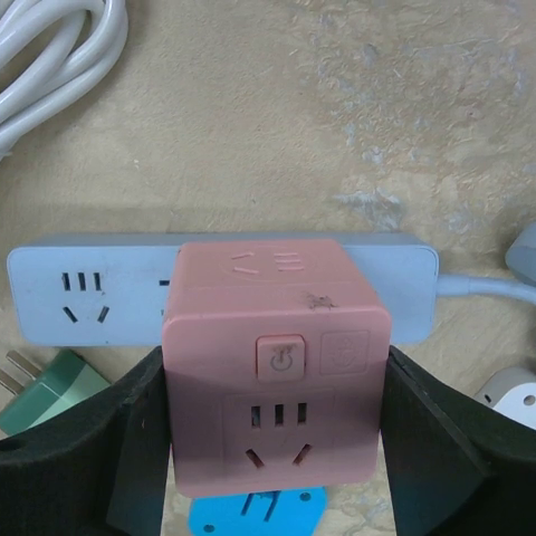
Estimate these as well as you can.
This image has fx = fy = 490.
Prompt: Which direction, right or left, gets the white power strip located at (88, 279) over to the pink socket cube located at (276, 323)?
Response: right

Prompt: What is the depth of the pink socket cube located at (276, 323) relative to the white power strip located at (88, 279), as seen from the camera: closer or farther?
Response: closer

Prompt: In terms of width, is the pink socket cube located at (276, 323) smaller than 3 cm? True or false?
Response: false

